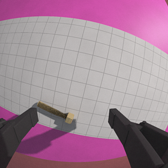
Roughly how far is the bolt located at x=56, y=112 from the point at x=84, y=89 in the actual scene? Best guess: 6.4 cm.
Depth reading at the bolt located at x=56, y=112? Its depth is about 15.2 cm.
camera to the point at x=22, y=79 distance pls Roughly 15.7 cm from the viewpoint.
The point at x=93, y=56: less than 31 cm from camera? Yes.
Depth estimate for the point at x=84, y=89, please. Around 16.1 cm.
Answer this for the image: the point at x=75, y=141 closer to the camera than the point at x=84, y=7? No.
The point at x=84, y=7 to the point at x=64, y=15, how far? Around 4.4 cm.
